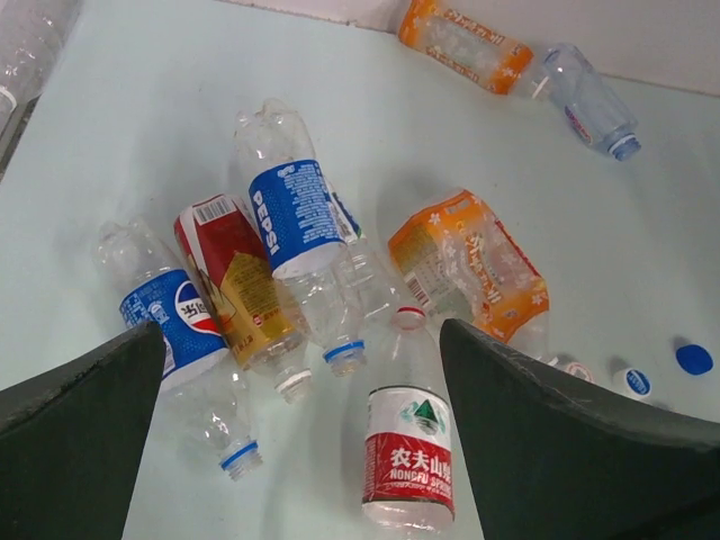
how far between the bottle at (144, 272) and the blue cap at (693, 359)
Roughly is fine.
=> Estimated: 21 inches.
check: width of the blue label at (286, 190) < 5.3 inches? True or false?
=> True
